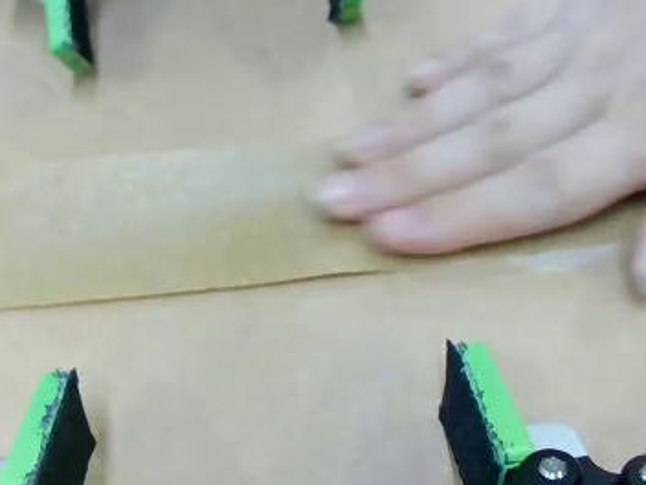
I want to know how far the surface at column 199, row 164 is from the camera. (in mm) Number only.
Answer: 190
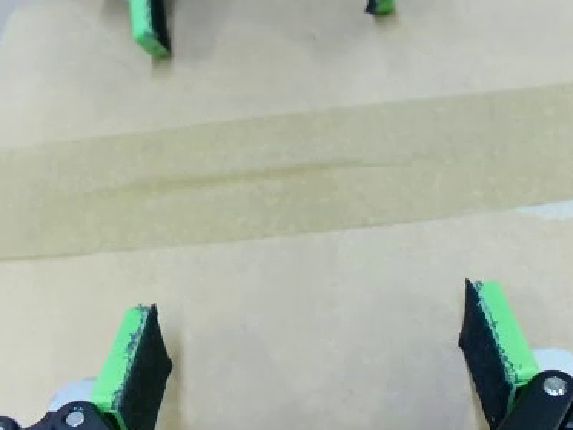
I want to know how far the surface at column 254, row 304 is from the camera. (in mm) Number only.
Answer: 164
